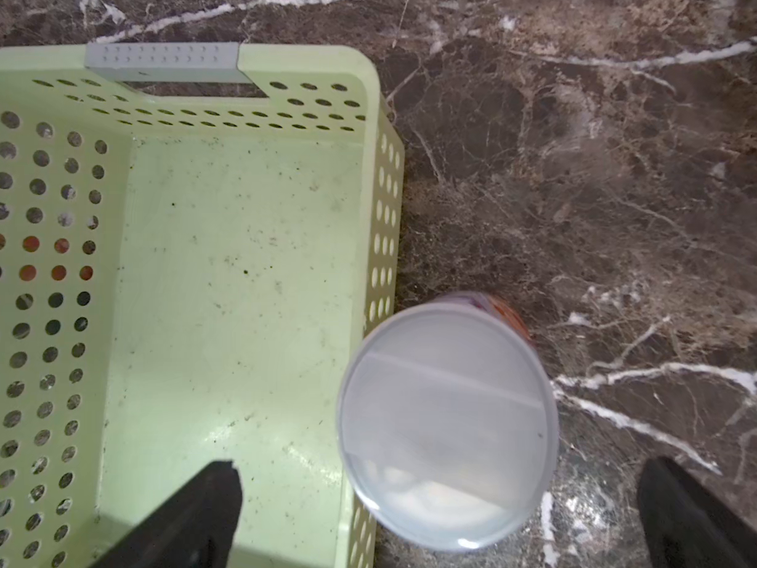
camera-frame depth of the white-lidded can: 0.12 meters
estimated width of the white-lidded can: 0.07 meters
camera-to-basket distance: 0.23 meters
